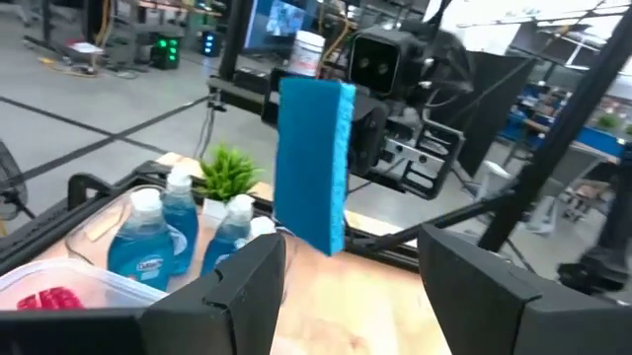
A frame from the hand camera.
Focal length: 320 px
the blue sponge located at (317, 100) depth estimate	177 mm
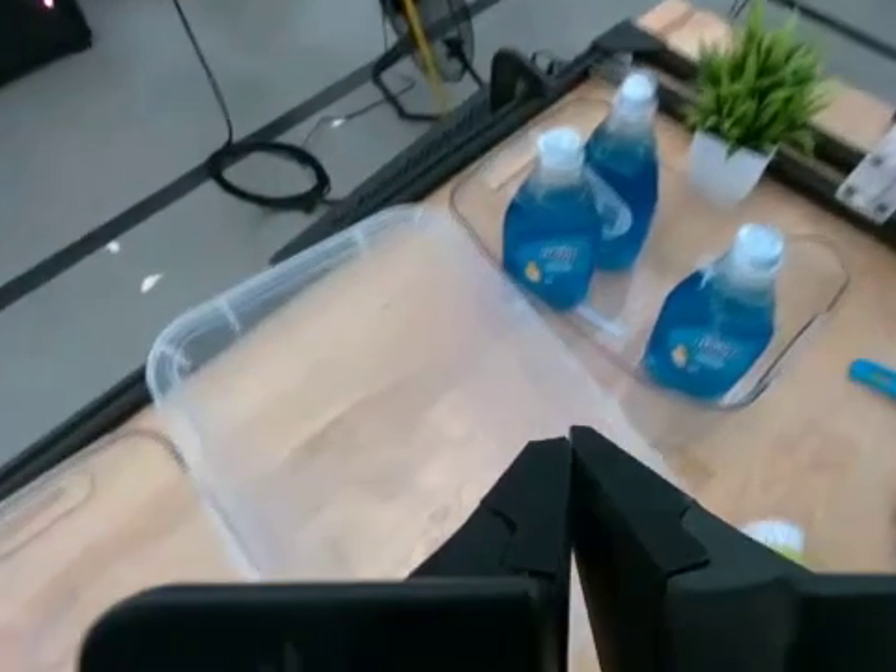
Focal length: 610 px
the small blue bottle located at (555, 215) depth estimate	415 mm
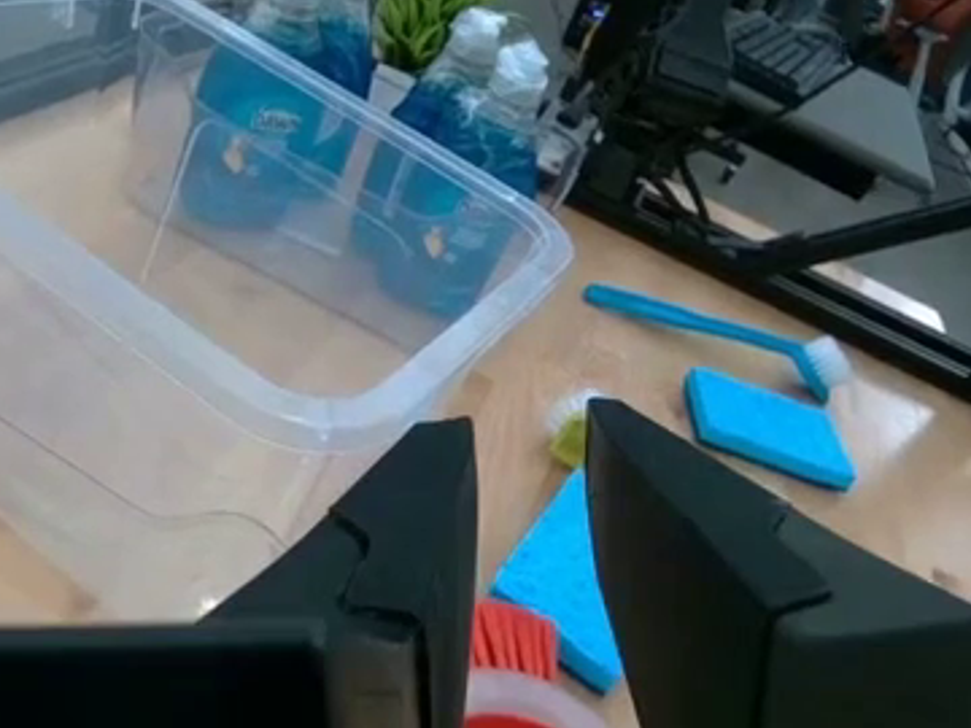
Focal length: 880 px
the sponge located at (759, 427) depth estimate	544 mm
